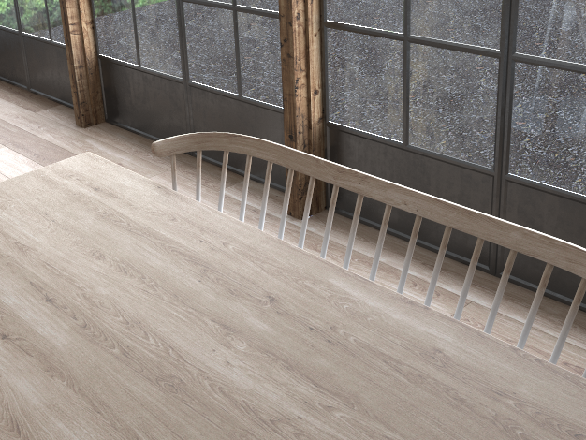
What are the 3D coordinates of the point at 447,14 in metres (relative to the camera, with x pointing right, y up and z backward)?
(0.54, 0.71, -2.88)

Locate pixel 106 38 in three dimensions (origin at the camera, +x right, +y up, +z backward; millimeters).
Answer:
(-1047, 1012, -4500)

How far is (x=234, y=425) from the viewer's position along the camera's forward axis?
4.41ft

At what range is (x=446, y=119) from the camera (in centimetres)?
305

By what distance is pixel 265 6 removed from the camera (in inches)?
138

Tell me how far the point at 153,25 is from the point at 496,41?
1984 mm

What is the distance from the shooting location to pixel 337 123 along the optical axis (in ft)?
11.3

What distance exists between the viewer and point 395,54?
3.10 metres

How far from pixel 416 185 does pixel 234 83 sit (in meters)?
1.06

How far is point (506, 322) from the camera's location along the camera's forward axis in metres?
2.90

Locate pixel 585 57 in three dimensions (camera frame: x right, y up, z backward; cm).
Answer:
(89, 50, -260)

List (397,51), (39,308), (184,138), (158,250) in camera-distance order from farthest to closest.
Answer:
(397,51) > (184,138) > (158,250) > (39,308)

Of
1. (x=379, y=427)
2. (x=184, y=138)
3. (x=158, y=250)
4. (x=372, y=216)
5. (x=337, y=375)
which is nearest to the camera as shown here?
(x=379, y=427)

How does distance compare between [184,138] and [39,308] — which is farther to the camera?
[184,138]

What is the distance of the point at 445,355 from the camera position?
150cm

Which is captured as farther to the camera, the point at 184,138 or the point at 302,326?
the point at 184,138

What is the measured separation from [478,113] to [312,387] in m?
1.76

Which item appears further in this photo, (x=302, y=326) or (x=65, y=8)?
(x=65, y=8)

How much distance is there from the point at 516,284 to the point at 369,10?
1.13 metres

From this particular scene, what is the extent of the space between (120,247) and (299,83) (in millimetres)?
1655

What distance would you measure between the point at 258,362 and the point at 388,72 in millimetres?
1909

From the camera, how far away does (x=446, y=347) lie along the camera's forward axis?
1516 mm

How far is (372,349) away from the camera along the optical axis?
151 cm
